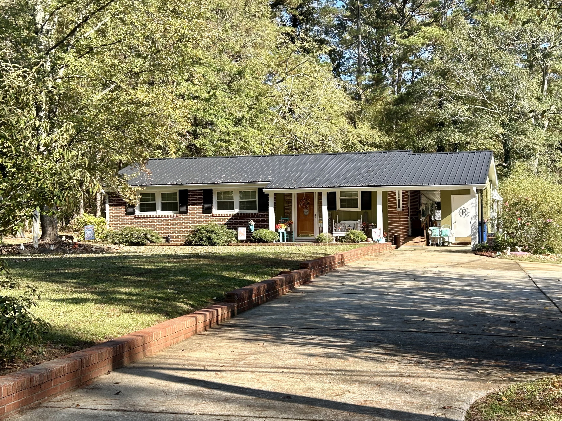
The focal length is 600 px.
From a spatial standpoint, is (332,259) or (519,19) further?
(519,19)

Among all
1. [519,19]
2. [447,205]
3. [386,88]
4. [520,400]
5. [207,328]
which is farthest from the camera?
[386,88]

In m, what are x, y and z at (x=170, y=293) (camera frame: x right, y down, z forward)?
(-1.84, 1.37, 9.92)

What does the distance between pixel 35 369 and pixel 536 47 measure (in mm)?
36680

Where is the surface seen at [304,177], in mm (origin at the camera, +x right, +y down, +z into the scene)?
(1085, -1552, 27749)

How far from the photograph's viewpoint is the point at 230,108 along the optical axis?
3584 centimetres

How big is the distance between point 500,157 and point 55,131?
1369 inches

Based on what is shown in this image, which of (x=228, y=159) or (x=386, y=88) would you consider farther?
(x=386, y=88)

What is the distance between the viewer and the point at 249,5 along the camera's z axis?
42.1 meters

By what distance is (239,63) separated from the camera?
128ft

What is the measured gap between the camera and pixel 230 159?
104ft

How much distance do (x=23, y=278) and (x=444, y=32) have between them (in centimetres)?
3855

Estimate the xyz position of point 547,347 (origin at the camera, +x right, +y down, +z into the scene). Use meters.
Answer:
(3.10, 1.60, 6.86)

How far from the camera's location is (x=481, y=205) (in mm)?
25789

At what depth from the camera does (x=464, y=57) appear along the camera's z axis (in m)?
36.5

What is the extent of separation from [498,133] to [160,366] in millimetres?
31689

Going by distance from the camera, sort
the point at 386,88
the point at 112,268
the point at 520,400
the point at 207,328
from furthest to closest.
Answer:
the point at 386,88, the point at 112,268, the point at 207,328, the point at 520,400

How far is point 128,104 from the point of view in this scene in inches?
805

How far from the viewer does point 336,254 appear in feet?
55.4

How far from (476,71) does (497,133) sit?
464cm

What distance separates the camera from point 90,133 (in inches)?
791

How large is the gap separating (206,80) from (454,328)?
29761 mm

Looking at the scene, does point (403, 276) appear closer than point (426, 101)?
Yes
